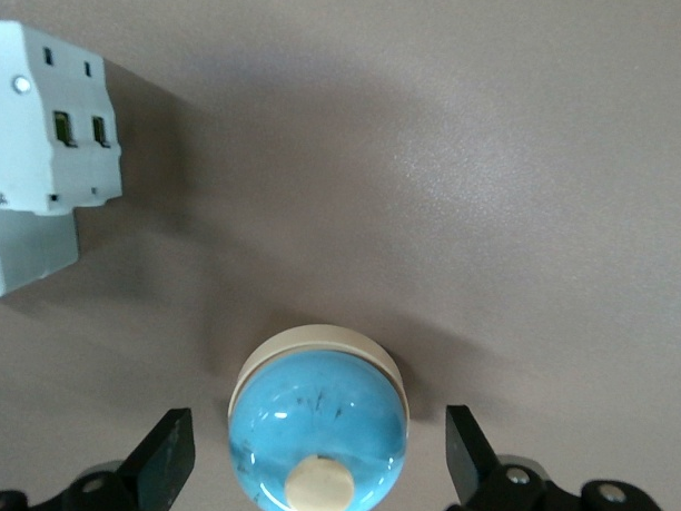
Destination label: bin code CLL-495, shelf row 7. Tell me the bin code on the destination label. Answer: The bin code is CLL-495.
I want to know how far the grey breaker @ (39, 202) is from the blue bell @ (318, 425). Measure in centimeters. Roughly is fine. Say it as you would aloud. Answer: nine centimetres
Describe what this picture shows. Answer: A shiny blue dome-shaped object with a cream rim and button sits between two black gripper jaws on a plain greyish-beige surface, with a white electrical-looking module at the upper left.
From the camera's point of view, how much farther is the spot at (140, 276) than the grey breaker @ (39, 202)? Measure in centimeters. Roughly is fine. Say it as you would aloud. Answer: four centimetres
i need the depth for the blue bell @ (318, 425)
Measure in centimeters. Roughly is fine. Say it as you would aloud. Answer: twelve centimetres
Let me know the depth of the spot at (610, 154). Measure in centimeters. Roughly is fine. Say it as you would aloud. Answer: fourteen centimetres
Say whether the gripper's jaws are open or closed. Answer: Open
